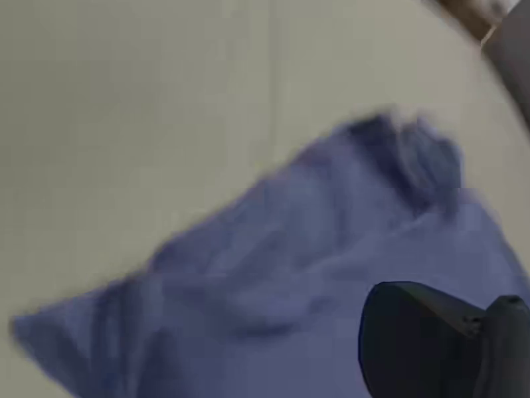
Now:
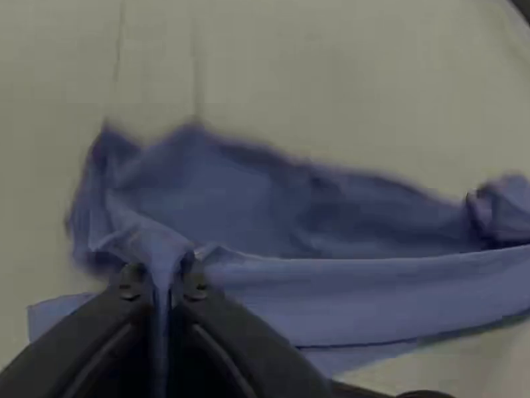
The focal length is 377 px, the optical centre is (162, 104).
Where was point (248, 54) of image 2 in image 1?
[297, 3]
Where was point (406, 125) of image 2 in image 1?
[393, 81]
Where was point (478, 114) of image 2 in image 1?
[446, 105]
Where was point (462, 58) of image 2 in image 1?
[440, 74]
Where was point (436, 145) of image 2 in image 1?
[413, 101]
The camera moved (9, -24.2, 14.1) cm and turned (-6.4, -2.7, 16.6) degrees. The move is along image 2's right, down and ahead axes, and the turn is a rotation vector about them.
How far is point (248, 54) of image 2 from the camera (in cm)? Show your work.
Match in image 1: (297, 3)
Lens distortion: too large to triangulate
Depth by eye ≈ 43.1 cm
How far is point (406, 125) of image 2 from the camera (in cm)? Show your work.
Match in image 1: (393, 81)
Lens distortion: too large to triangulate
Depth by eye ≈ 39.7 cm
